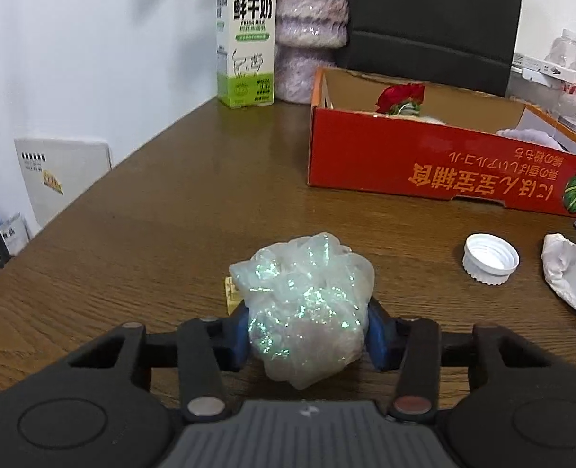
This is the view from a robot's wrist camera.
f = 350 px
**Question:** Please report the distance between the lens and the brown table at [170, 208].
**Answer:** Approximately 0.27 m.

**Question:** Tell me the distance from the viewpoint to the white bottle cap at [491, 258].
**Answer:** Around 0.20 m.

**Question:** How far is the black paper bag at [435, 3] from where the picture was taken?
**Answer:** The depth is 0.39 m.

